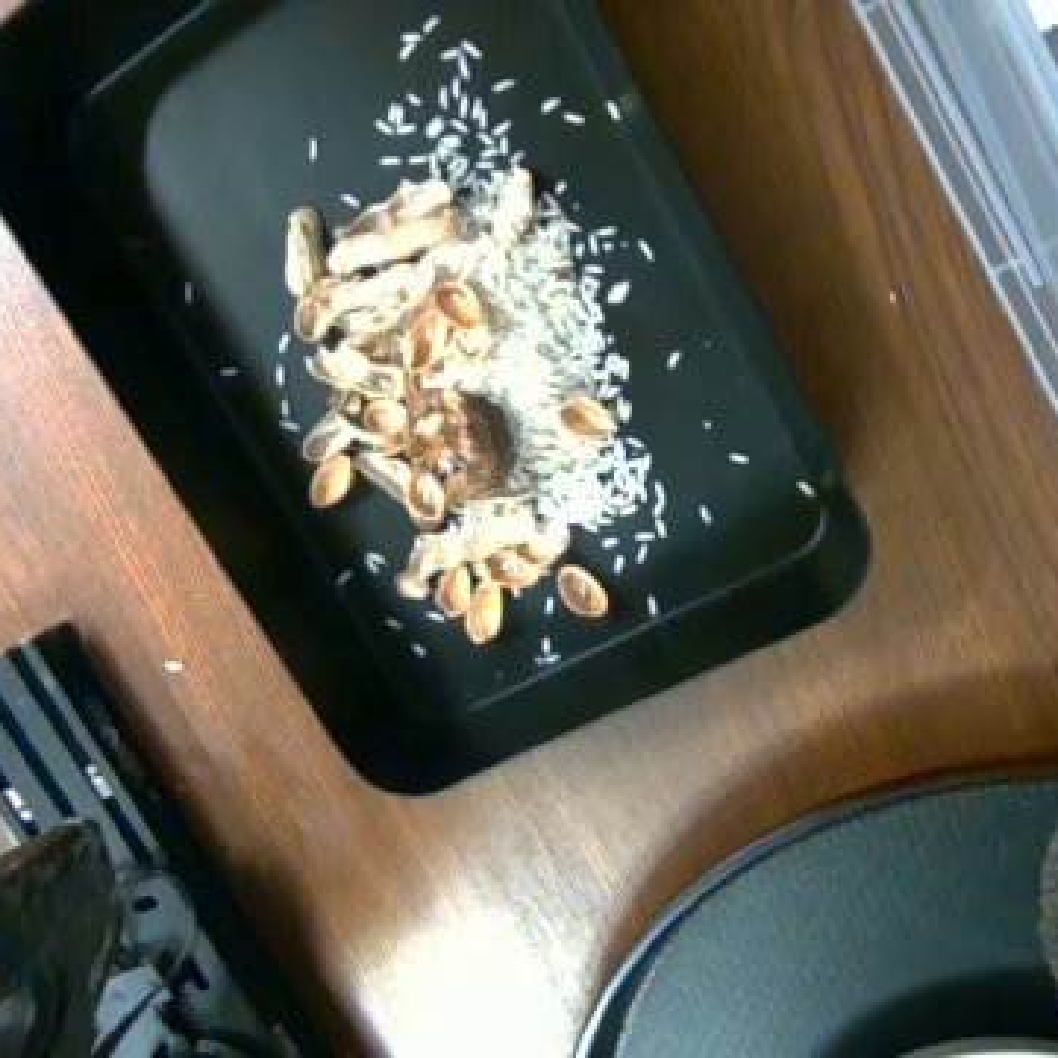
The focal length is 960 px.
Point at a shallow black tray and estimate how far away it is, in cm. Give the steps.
Position in the image: (145, 113)
Endpoints: (158, 456), (677, 174)
Size in pixels = √((677 − 158)² + (456 − 174)²) = 591 px
True size ≈ 19.0 cm
Distance = focal length × true size ÷ size in pixels = 960 × 19.0 ÷ 591 = 30.9 cm
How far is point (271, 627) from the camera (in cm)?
32.2
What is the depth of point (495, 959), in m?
0.39
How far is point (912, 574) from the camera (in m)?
0.32
